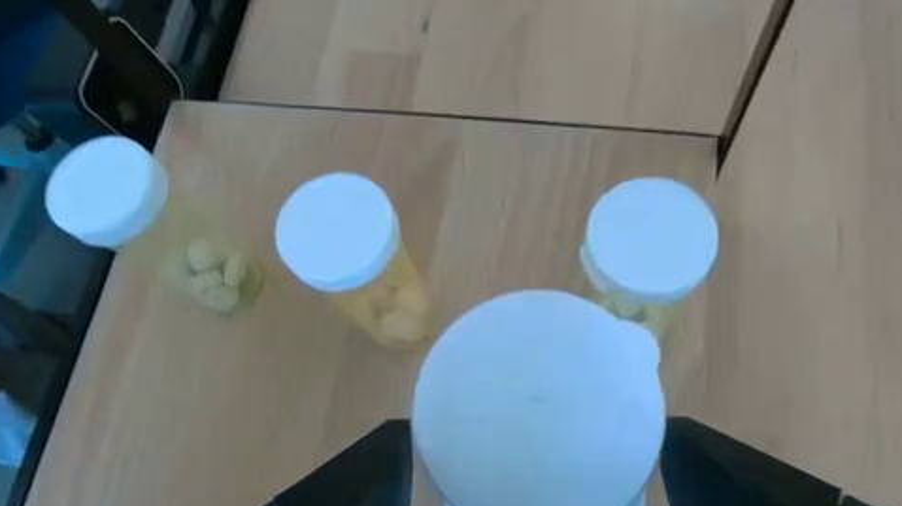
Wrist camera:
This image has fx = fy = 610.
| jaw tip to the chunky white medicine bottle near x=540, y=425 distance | 20 mm |
